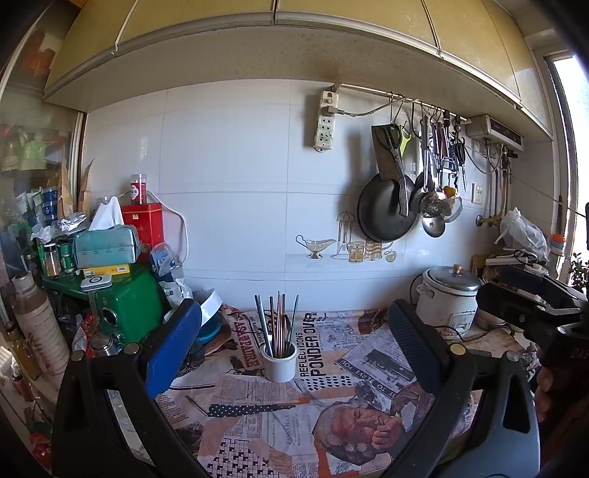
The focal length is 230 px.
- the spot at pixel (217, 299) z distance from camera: 0.64 m
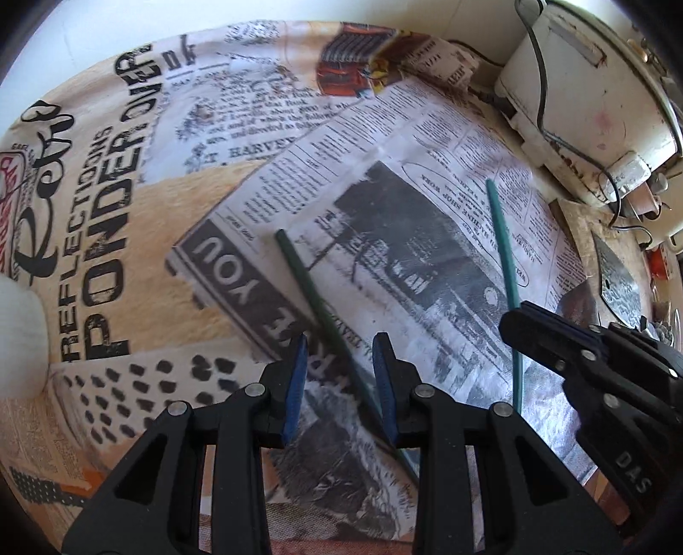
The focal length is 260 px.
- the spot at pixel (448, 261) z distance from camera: 0.16 m
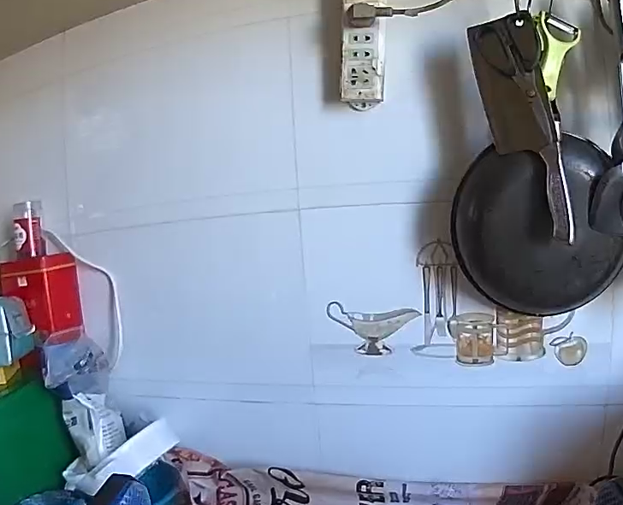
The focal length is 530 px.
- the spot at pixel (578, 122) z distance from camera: 0.63 m
